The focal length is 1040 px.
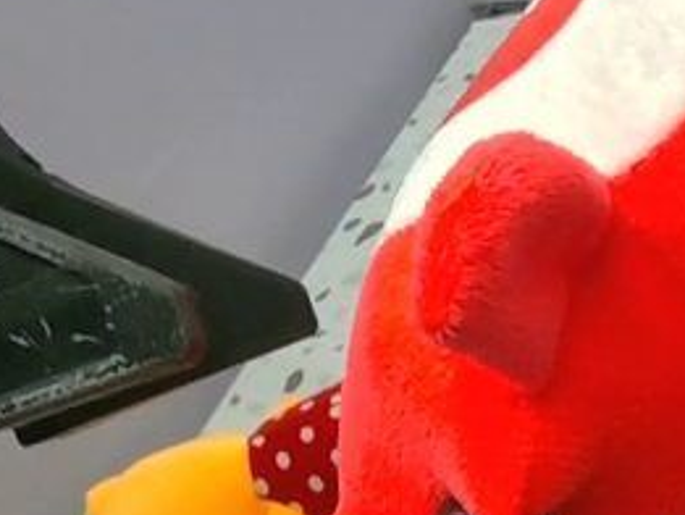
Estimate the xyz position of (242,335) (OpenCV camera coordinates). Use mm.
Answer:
(-21, 17, 232)

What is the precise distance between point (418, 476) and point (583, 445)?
0.021 metres

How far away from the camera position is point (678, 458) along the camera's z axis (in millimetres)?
127

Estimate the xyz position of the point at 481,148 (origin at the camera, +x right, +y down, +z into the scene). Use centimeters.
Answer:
(1.6, -1.2, 11.8)

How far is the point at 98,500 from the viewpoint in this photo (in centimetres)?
56.2

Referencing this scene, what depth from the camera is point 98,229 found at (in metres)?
0.238

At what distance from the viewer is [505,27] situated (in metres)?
0.858

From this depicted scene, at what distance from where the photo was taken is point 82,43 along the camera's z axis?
0.682m

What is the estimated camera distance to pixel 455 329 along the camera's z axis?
4.40 inches

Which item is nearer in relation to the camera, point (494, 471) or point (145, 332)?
point (494, 471)

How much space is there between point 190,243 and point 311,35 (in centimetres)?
60.0

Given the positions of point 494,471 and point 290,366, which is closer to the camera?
point 494,471

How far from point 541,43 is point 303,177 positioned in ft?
2.153

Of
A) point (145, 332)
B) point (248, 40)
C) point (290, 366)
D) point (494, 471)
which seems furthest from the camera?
point (248, 40)

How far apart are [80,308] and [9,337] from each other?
0.012m

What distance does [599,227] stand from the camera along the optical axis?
12.1cm

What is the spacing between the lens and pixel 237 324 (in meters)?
0.233

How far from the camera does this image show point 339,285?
0.730 m

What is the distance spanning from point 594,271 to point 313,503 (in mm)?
407

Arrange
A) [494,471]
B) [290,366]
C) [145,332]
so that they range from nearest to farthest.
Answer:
[494,471] → [145,332] → [290,366]

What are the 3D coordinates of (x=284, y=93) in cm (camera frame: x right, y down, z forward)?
(-3.9, -11.7, 79.5)

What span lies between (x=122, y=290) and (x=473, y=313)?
0.072 metres

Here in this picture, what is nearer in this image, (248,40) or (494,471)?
(494,471)
